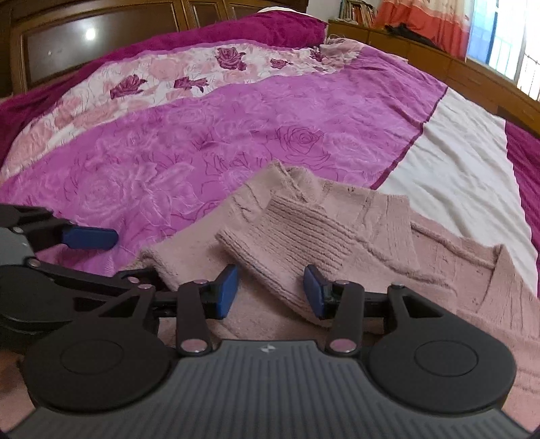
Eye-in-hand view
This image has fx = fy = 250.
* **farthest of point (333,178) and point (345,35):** point (345,35)
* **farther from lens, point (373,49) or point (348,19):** point (348,19)
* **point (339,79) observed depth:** 75.7 cm
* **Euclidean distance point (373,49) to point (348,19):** 148.1 cm
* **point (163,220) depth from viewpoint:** 21.8 cm
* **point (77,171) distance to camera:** 27.0 cm
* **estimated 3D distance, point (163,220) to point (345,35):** 250.7 cm
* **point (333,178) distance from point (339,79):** 62.5 cm
